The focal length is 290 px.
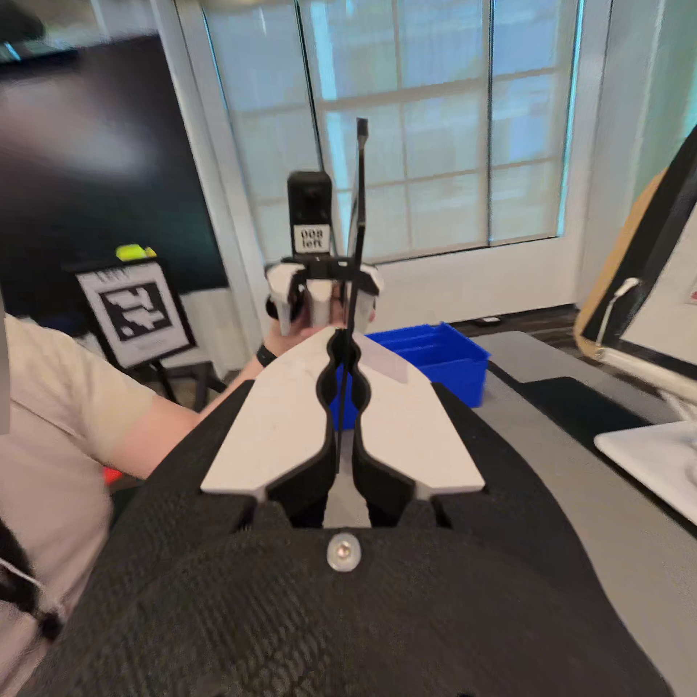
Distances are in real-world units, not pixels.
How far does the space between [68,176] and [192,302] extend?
1.45 m

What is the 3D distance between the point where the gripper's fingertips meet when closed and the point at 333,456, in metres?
0.07

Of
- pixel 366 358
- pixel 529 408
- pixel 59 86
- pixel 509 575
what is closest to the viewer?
pixel 509 575

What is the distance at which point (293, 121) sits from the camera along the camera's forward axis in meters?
2.52

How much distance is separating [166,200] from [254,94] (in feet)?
6.08

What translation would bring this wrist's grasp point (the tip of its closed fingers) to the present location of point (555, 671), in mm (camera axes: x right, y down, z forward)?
(28, 49, -107)

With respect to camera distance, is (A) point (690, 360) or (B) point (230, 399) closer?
(B) point (230, 399)

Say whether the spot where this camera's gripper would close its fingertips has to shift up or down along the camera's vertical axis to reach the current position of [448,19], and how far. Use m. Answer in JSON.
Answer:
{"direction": "up", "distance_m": 2.643}

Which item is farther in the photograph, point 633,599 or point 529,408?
point 529,408

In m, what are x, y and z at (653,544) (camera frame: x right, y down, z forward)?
(0.289, 0.186, 0.277)

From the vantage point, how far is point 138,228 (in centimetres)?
132.2

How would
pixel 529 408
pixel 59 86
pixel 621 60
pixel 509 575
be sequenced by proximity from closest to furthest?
1. pixel 509 575
2. pixel 529 408
3. pixel 59 86
4. pixel 621 60

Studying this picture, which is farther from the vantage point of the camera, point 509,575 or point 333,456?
point 333,456

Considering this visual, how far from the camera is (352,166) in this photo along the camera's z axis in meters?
2.67

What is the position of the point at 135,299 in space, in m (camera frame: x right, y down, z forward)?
(-0.621, -0.144, 0.854)

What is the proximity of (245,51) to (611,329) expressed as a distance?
3278mm

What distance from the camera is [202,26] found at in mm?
2210

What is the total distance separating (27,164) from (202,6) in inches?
81.73

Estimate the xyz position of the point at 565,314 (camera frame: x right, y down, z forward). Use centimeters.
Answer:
(223.6, -34.9, 300.9)

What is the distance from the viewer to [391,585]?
46 mm

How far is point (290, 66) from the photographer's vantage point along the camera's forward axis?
2390 mm

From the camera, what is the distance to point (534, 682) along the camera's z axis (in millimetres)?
38

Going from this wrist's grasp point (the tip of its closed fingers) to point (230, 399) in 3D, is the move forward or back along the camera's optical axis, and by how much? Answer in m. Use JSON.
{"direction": "back", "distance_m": 0.057}

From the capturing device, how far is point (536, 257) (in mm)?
2954

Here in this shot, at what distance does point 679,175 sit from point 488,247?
2910mm

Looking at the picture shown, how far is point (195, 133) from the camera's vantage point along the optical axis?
2271 millimetres

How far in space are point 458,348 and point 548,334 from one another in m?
2.50
